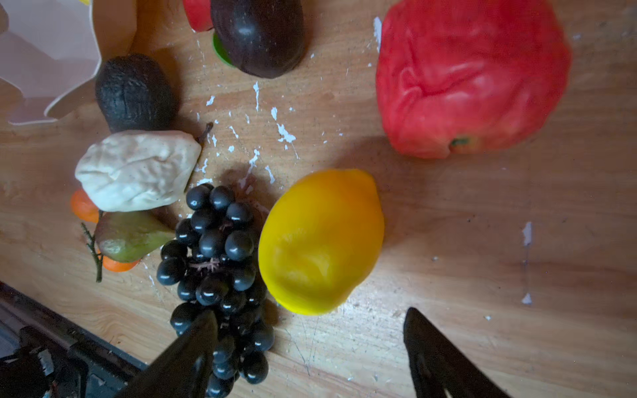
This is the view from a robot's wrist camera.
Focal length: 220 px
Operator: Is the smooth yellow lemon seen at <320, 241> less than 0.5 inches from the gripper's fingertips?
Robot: nope
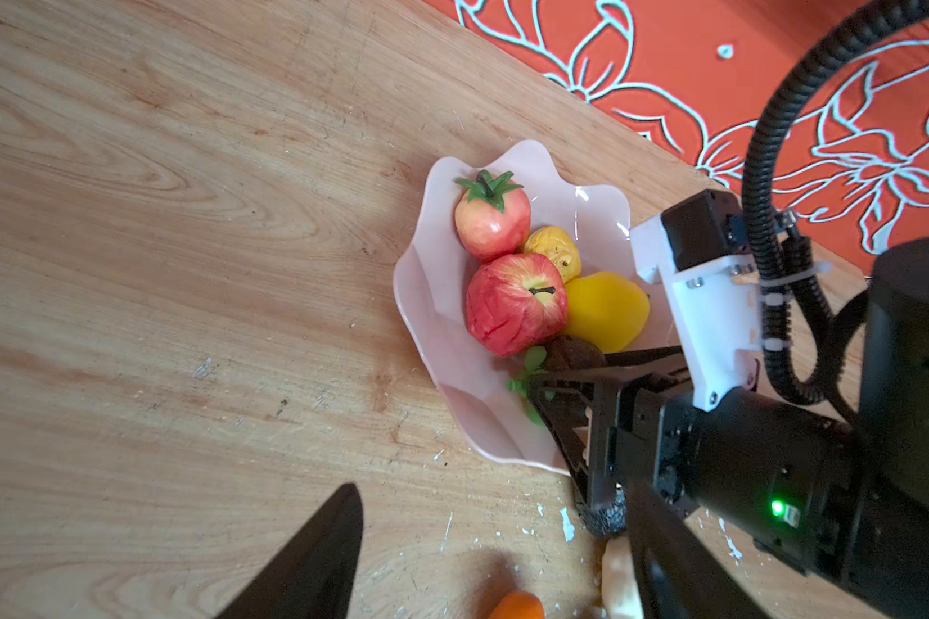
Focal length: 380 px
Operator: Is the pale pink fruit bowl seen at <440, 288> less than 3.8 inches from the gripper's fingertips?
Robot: nope
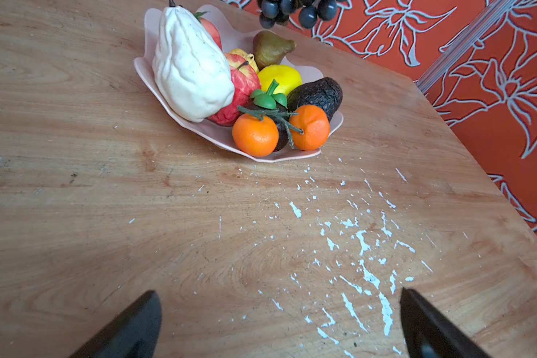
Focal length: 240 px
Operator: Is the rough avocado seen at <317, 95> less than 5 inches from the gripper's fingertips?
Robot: nope
